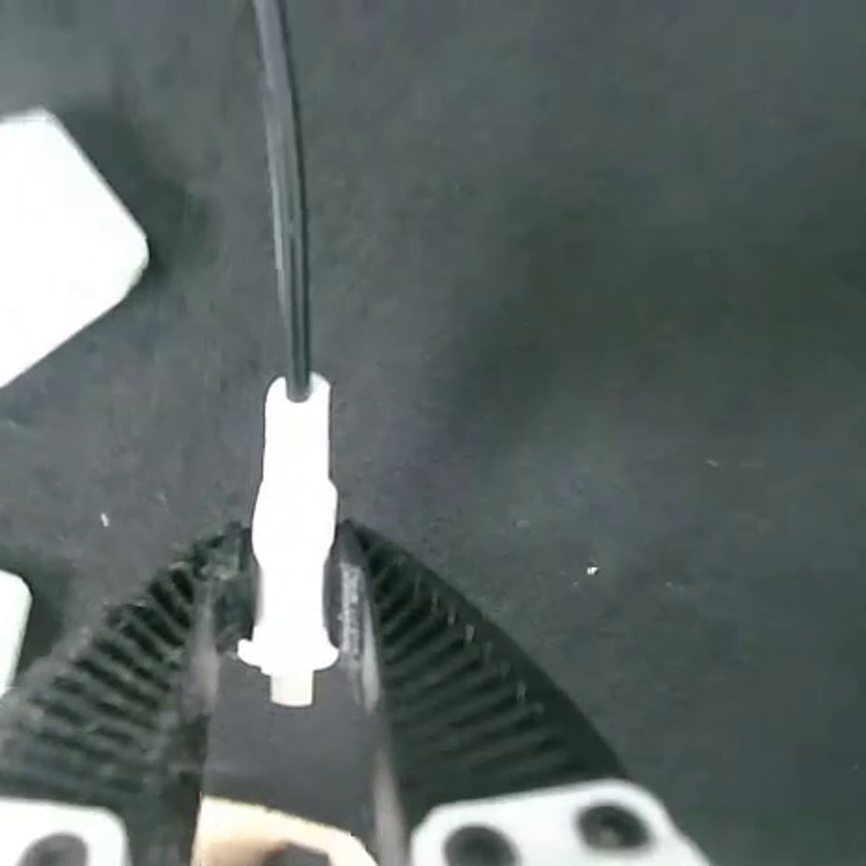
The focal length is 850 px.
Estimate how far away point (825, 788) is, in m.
0.215
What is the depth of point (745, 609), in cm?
18.9
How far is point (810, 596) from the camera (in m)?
0.186
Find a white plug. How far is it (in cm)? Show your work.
Pixel: (290, 506)
Edge pixels: (252, 541), (333, 541)
Apparent size = 333 - 252 = 81 px
Real size ≈ 1.2 cm
Depth = focal length × real size / apparent size = 850 × 1.2 / 81 = 12.6 cm
